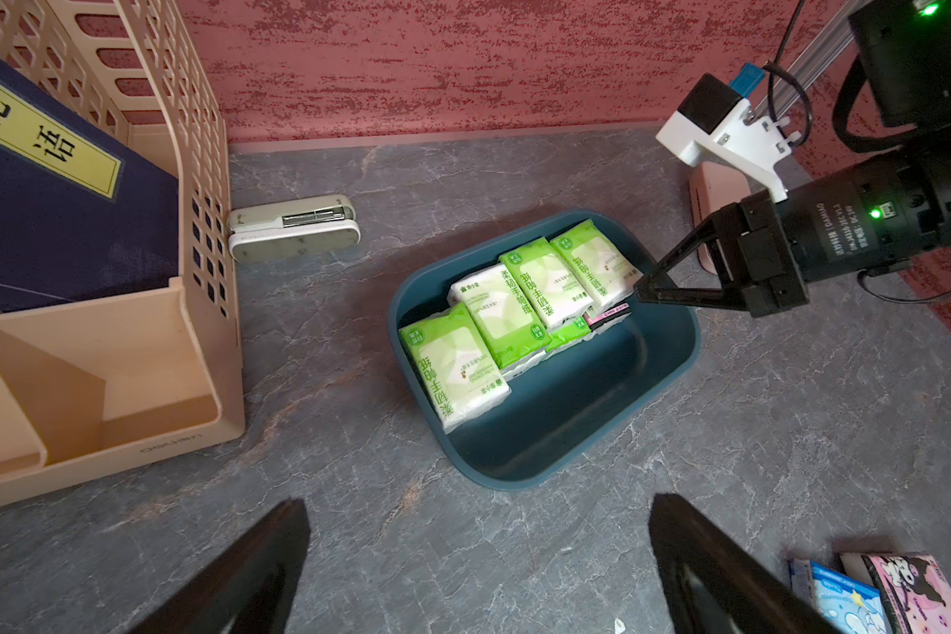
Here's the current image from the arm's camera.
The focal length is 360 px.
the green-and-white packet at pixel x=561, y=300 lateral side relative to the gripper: right
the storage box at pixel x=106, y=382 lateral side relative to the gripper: left
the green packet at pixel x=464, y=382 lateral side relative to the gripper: left
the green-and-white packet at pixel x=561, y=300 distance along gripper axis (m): 0.206
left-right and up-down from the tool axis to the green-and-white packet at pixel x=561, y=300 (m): 0.066 to the right / 0.040 down
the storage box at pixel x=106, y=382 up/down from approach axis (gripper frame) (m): 0.065 down
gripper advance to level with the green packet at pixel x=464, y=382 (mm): 137
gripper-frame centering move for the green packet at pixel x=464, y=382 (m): 0.011 to the left / 0.065 down
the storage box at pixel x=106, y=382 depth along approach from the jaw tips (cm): 13.7
